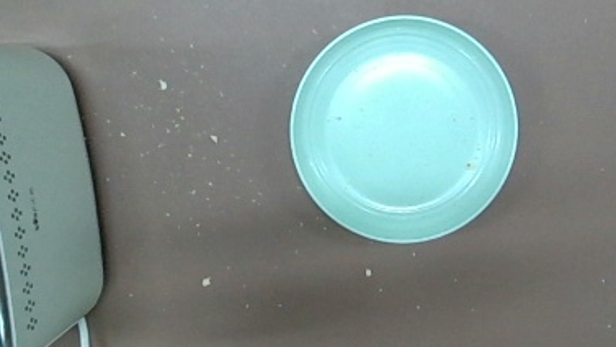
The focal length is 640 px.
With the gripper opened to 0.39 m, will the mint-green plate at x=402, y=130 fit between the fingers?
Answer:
Yes.
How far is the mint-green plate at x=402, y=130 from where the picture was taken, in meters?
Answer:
0.569 m.
